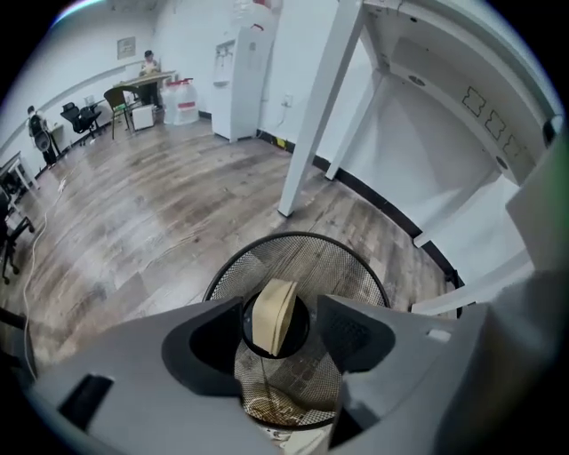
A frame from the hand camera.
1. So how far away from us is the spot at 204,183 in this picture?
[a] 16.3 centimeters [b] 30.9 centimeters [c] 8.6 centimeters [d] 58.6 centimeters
d
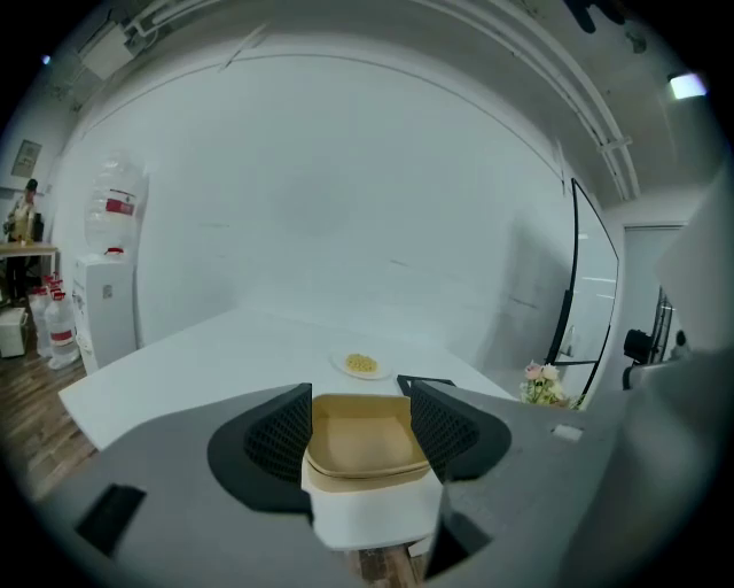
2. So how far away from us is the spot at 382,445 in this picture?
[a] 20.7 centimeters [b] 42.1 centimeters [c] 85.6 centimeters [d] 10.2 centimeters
a
